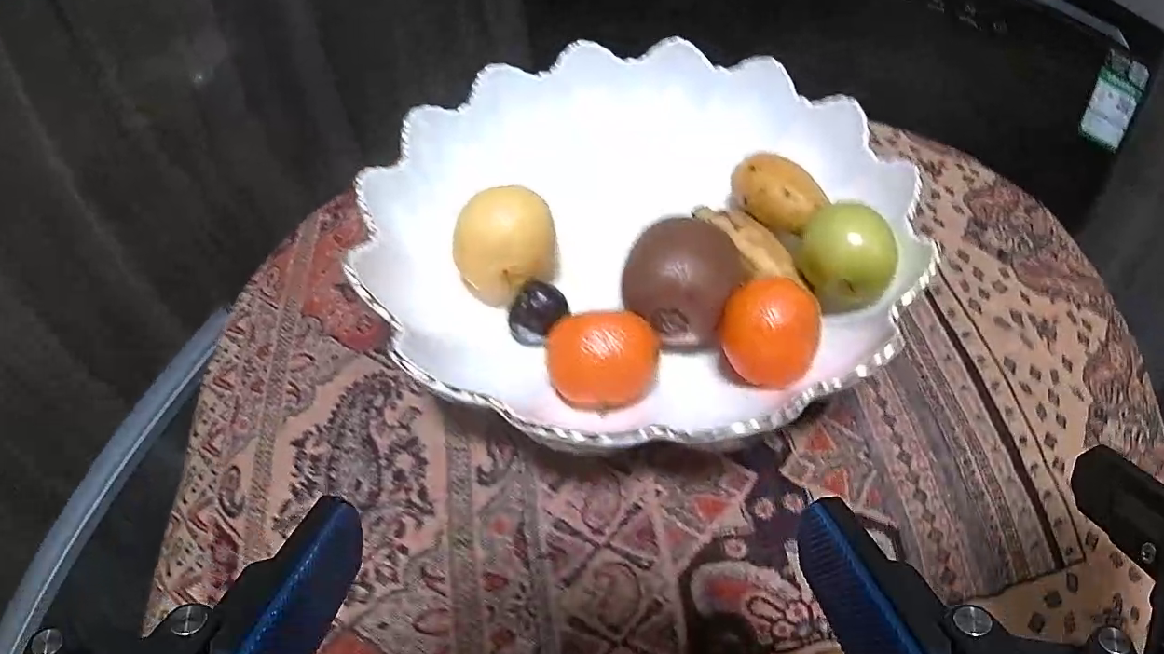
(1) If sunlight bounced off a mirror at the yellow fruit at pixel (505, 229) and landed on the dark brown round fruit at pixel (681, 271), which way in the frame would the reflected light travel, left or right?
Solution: right
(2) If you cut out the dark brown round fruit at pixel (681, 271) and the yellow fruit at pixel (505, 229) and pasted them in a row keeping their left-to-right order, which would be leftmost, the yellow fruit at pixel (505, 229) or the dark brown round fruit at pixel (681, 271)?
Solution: the yellow fruit
